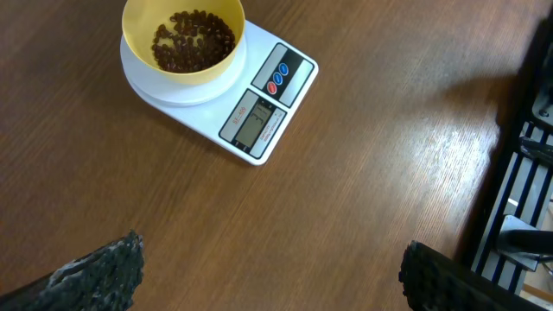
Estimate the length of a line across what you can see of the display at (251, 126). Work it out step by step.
Physical span ≈ 5.0 cm
Edges: (242, 143), (264, 107)
Span in pixels = √((264 − 242)² + (143 − 107)²) = 42 px
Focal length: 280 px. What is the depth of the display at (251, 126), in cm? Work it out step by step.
Distance = focal length × physical span ÷ span in pixels = 280 × 5.0 ÷ 42 = 33.3 cm
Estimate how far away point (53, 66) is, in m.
0.35
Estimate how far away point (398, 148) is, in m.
0.35
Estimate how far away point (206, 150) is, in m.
0.34
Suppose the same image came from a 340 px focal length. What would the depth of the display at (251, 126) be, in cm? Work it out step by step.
Distance = focal length × physical span ÷ span in pixels = 340 × 5.0 ÷ 42 = 40.5 cm
